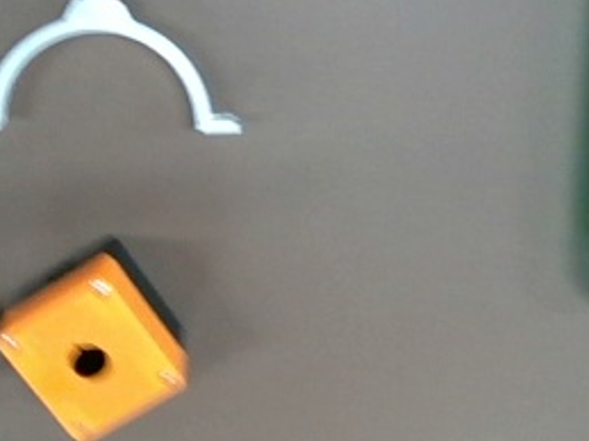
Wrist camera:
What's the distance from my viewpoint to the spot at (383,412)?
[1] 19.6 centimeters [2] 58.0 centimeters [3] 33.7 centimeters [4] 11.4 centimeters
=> [2] 58.0 centimeters
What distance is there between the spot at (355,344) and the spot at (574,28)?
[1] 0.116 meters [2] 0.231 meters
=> [2] 0.231 meters
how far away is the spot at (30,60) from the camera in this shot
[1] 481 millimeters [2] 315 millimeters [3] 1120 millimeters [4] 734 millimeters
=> [1] 481 millimeters
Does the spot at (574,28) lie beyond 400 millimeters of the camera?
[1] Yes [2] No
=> [1] Yes
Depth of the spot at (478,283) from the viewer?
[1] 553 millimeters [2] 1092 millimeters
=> [1] 553 millimeters
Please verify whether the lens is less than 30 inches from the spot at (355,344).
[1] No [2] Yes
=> [2] Yes
